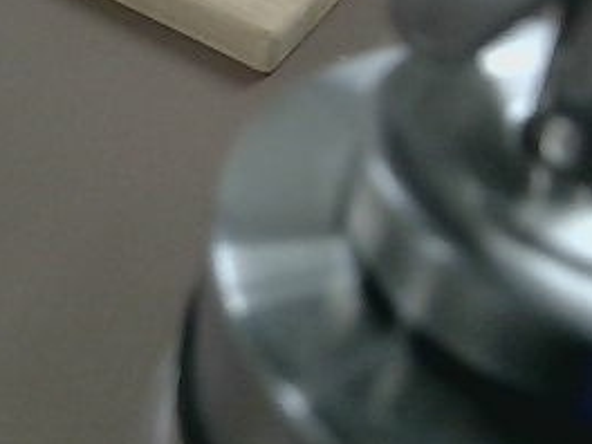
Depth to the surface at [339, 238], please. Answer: The camera is 16.2 cm from the surface at [339, 238].
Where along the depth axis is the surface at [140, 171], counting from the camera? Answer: Estimated at 28.4 cm.
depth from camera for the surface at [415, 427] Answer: 14.4 cm, roughly.
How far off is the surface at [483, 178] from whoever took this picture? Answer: Somewhere near 15.3 cm.
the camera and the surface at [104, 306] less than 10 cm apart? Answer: no
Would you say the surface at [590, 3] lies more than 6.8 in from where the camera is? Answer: no
